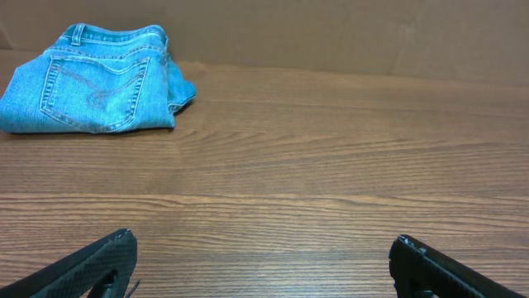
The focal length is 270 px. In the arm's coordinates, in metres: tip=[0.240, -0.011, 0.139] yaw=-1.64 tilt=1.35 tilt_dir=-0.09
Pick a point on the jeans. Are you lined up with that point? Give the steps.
Jeans: at (103, 85)
Spot straight below the gripper: below the image
Offset right in the image ≈ -0.223 m
Offset up in the image ≈ 0.301 m
Image right, in the arm's axes = (cos(yaw), sin(yaw)) = (cos(-1.64), sin(-1.64)) = (-0.069, -0.998)
Image up, in the arm's axes = (-sin(yaw), cos(yaw)) = (0.998, -0.069)
Move = offset right × image right + offset up × image up = -0.223 × (-0.069, -0.998) + 0.301 × (0.998, -0.069) = (0.316, 0.202) m
Goal = tip + move = (0.240, -0.011) + (0.316, 0.202) = (0.556, 0.191) m
Distance to move = √(0.316² + 0.202²) = 0.375 m
Lined up (within 0.02 m)? 0.375 ≥ 0.02, so no
